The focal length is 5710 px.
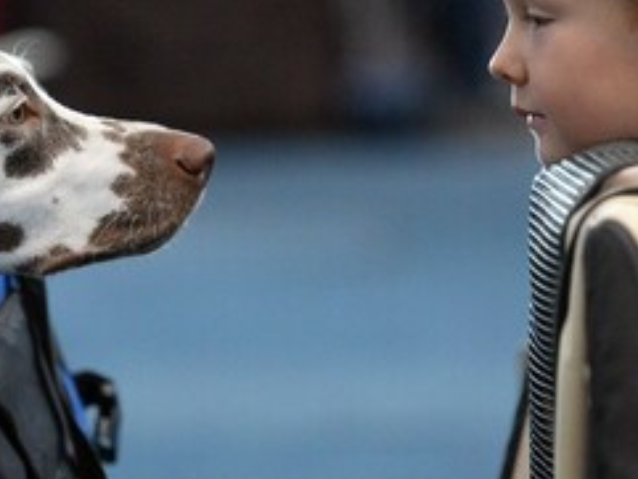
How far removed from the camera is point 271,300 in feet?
55.4

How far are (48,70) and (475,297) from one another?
650 centimetres

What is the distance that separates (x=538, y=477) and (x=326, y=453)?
7046 mm

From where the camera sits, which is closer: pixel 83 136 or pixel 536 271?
pixel 536 271

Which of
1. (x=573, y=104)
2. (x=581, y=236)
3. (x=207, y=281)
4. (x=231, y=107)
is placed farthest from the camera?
(x=231, y=107)

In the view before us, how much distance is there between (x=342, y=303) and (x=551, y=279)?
38.0 ft

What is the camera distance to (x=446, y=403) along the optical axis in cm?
1362

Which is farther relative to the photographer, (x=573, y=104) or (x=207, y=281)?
(x=207, y=281)

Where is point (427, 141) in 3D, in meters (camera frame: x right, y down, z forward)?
(0.50, -0.45, 26.12)

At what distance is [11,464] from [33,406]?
0.62m

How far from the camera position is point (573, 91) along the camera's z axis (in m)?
5.72

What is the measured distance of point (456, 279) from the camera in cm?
1759

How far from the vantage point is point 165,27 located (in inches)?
1011

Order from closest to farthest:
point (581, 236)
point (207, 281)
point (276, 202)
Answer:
1. point (581, 236)
2. point (207, 281)
3. point (276, 202)

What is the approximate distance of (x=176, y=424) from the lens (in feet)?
43.1

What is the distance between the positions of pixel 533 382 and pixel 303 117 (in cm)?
2091

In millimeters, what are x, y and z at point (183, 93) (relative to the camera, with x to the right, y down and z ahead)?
(-611, -659, 25861)

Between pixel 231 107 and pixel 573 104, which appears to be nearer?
pixel 573 104

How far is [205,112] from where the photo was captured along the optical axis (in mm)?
26017

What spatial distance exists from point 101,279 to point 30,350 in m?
12.2

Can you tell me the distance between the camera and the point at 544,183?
5316mm

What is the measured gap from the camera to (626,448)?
4.66 metres

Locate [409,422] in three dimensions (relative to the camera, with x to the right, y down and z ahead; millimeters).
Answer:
(208, 422, 13187)
